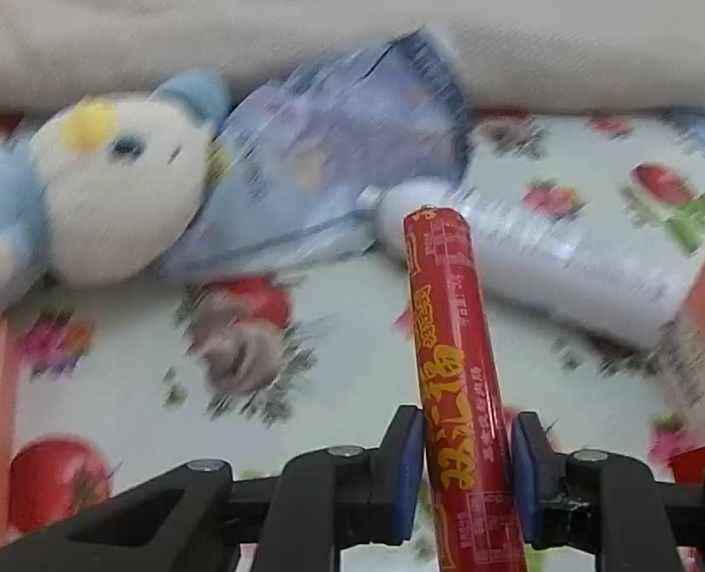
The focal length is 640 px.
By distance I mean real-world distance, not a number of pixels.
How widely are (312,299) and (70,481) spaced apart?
0.662ft

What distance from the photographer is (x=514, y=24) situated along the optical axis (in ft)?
1.986

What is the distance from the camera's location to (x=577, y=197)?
0.538 metres

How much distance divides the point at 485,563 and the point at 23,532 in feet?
0.903

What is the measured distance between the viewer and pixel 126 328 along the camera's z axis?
403mm

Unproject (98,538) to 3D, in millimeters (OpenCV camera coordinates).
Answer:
(-38, 36, 82)

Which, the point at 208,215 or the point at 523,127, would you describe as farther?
the point at 523,127

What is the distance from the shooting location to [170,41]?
1.758 ft

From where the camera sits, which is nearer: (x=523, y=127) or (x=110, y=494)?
(x=110, y=494)

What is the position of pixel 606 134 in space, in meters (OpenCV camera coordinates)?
(0.267, -0.163, 0.625)

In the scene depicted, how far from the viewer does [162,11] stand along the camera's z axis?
0.568 meters

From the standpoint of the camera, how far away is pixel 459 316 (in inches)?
6.46

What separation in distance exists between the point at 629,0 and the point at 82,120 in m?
0.656

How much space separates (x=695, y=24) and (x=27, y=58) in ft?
2.508

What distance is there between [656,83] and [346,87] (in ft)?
1.286

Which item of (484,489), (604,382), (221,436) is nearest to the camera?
(484,489)

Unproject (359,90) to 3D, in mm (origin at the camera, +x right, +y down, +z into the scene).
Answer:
(2, -147, 466)

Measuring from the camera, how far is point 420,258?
178 millimetres

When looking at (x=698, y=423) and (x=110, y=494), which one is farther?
(x=698, y=423)

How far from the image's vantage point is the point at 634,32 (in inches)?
25.24

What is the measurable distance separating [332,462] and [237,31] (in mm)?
527

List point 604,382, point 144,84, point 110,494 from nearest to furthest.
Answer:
point 110,494
point 604,382
point 144,84

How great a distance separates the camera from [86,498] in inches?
12.39
